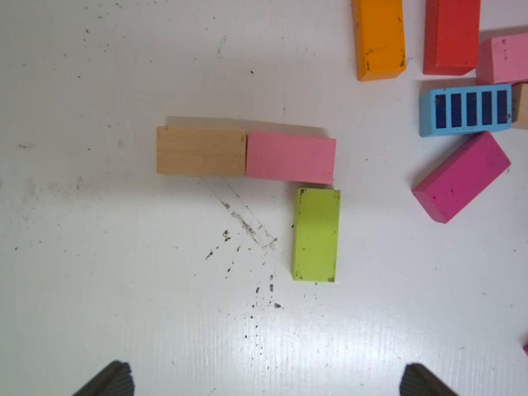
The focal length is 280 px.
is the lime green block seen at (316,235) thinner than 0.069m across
Yep

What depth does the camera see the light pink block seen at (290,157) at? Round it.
19cm

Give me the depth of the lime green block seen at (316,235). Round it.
19cm

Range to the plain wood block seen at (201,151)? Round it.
18cm

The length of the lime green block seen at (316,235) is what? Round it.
6cm

